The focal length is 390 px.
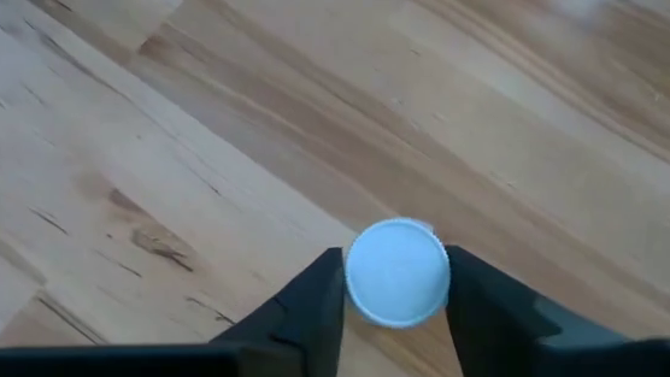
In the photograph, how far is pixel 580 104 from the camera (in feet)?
0.55

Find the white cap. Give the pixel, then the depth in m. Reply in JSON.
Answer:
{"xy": [398, 274], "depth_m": 0.092}

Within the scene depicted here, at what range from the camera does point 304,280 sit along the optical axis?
0.273ft

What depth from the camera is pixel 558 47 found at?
0.17m

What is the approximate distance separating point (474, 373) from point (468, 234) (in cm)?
8.4

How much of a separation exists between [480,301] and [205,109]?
148 millimetres

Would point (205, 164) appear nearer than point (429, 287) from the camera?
No

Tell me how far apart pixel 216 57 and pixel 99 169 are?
72 mm

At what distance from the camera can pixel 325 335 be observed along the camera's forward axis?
0.07 meters

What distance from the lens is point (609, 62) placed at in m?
0.17

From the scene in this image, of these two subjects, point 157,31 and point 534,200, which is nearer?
point 534,200

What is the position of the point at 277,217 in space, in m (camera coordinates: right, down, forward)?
(-0.024, 0.012, 0.166)

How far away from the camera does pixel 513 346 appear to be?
0.207 feet

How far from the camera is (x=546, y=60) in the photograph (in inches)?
6.83

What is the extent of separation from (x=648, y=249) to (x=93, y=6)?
275 mm

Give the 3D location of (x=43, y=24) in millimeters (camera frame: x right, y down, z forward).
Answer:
(-139, -78, 197)

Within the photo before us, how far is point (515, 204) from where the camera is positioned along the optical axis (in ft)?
0.52

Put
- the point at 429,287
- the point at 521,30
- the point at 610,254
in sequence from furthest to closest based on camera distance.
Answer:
the point at 521,30 > the point at 610,254 > the point at 429,287
